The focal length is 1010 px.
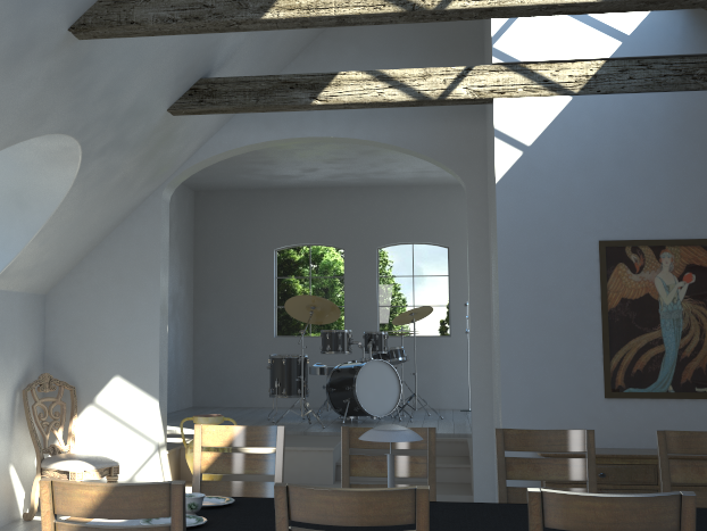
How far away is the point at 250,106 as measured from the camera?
7.22m

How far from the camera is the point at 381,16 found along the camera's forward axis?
5207mm

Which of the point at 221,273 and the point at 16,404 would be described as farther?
the point at 221,273

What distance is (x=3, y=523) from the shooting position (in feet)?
25.3

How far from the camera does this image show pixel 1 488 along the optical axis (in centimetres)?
768

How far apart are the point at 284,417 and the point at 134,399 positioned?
3.55 meters

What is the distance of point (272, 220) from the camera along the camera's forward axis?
13.7m

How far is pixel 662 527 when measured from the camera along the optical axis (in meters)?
2.96

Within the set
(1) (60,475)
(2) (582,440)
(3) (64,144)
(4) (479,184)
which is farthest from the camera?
(4) (479,184)

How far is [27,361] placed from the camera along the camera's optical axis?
8170 millimetres

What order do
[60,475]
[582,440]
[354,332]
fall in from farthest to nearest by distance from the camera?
[354,332]
[60,475]
[582,440]

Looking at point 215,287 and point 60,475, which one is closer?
point 60,475

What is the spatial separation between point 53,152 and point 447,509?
3937 millimetres

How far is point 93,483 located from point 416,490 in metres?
0.99

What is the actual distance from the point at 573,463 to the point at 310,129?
4.33 meters

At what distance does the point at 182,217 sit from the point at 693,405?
792 cm

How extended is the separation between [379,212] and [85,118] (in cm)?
747

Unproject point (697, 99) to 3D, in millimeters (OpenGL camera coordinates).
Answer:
(2310, 1122, -6926)

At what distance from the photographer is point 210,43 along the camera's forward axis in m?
6.91

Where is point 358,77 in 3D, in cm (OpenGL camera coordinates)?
(4, 134, -716)

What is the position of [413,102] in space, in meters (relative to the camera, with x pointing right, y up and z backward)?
(0.42, 1.16, -7.17)

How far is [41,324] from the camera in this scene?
8.45 metres
